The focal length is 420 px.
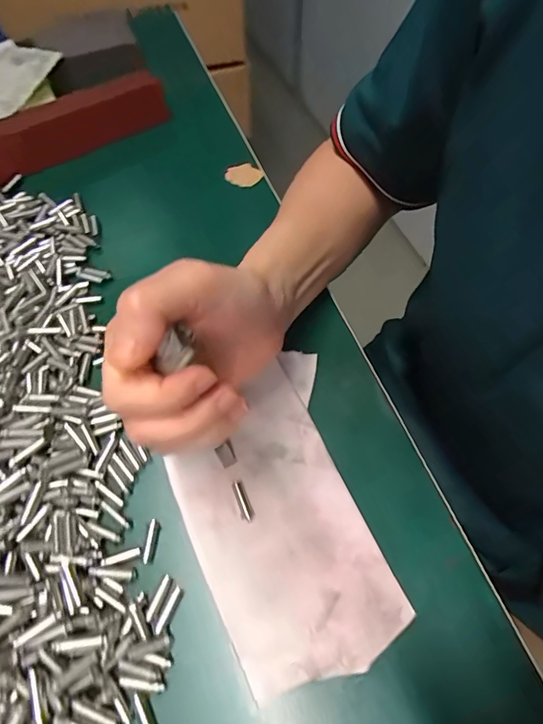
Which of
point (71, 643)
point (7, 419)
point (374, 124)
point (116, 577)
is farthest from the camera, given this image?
point (374, 124)

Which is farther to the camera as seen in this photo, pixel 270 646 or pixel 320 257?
pixel 320 257

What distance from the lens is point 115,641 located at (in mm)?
200

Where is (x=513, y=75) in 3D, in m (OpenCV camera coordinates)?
(0.099, -0.117, 0.172)

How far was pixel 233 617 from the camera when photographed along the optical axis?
0.666 ft

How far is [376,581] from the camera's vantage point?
21.2 centimetres

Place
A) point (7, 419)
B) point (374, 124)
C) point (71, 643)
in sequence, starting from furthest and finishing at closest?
point (374, 124) > point (7, 419) > point (71, 643)

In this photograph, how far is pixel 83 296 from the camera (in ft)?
0.978

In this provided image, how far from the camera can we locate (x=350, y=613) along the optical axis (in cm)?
20.5

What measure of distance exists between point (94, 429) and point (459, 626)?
0.722 feet

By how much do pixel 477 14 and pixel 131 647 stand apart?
0.321 m

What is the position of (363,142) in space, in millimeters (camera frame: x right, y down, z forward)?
(59, -141, 270)

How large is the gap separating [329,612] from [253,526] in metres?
0.054

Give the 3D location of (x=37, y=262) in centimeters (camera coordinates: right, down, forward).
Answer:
(-16.6, -7.1, 30.0)

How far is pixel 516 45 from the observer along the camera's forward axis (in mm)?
168

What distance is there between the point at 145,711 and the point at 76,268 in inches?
10.69

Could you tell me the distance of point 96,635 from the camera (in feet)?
0.634

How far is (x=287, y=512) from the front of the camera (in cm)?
23.0

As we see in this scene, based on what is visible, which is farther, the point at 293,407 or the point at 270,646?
the point at 293,407

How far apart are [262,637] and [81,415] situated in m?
0.156

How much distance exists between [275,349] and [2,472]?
155 millimetres

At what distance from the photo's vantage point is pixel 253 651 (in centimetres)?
19.7
